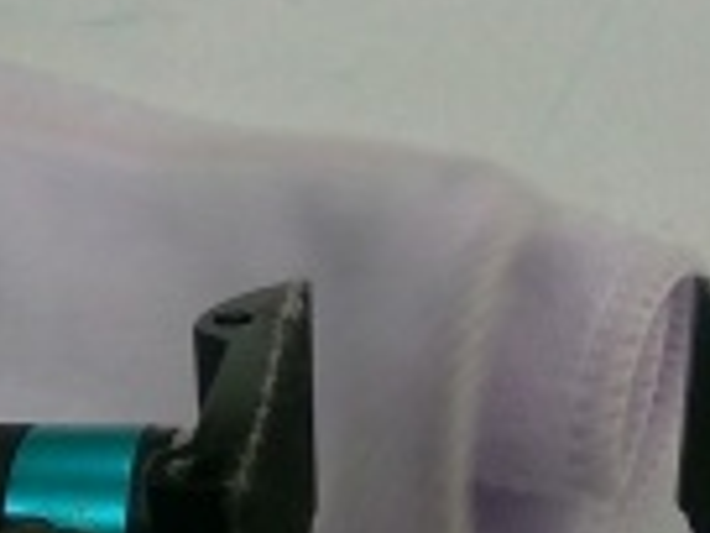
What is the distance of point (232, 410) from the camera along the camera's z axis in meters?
0.08

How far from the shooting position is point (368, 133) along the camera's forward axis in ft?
0.64

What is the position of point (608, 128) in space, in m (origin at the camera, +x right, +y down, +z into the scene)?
(0.042, -0.023, 0.187)

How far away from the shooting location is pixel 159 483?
72mm

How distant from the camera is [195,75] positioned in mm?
210

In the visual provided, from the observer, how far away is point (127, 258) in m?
0.16

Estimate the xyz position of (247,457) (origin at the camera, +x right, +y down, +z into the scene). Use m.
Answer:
(-0.007, 0.013, 0.075)

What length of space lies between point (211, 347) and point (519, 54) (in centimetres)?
12.3

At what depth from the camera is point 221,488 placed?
0.07 m

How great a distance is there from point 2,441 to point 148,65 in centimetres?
14.2

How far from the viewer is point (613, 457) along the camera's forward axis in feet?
0.42

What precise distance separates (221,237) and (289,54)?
2.53 inches

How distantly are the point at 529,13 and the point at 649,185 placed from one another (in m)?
0.04

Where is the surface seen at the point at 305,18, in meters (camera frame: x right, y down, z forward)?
(-0.009, -0.046, 0.215)

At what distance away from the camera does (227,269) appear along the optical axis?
15.4 centimetres

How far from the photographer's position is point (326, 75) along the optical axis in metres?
0.20
